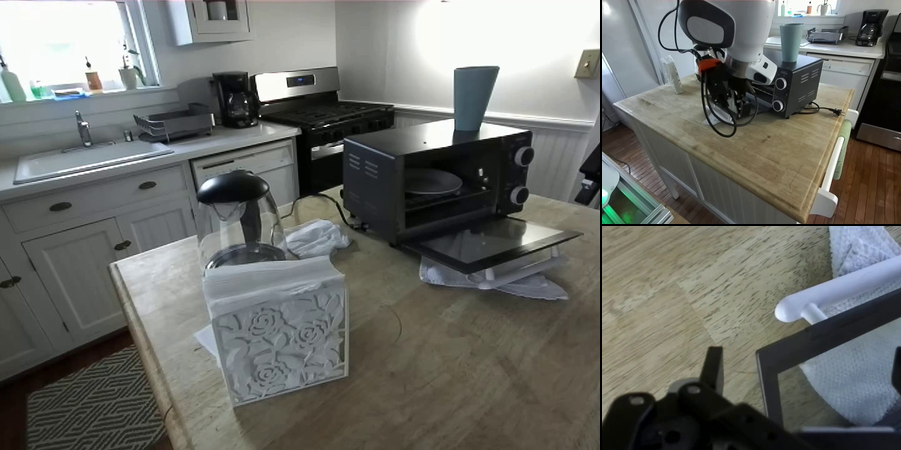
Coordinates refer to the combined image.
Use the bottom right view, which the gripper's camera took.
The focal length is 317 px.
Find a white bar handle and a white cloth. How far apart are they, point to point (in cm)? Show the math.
White bar handle: at (864, 279), depth ~ 26.5 cm
White cloth: at (851, 232), depth ~ 26.9 cm
Gap in the image plane ~ 4.1 cm
Depth gap = 26.9 - 26.5 = 0.4 cm
Distance = sqrt(gap in the image plane**2 + depth gap**2) = sqrt(4.1**2 + 0.4**2) = 4.1 cm
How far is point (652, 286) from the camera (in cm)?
22.2
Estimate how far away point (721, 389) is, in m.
0.141
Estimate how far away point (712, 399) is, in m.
0.109
